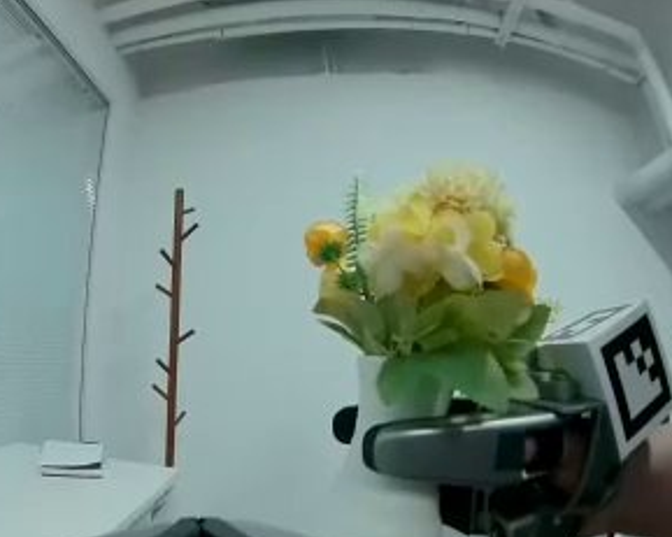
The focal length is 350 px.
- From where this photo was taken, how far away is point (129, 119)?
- approximately 1667 mm
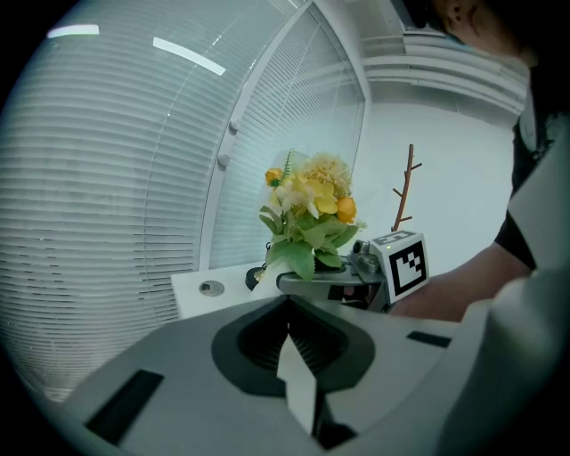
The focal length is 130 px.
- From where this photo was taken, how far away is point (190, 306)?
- approximately 225 mm
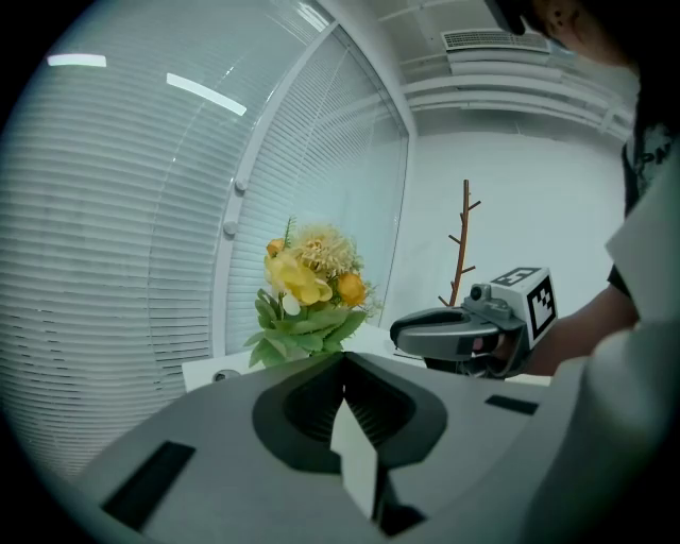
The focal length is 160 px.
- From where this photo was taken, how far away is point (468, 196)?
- approximately 766 mm
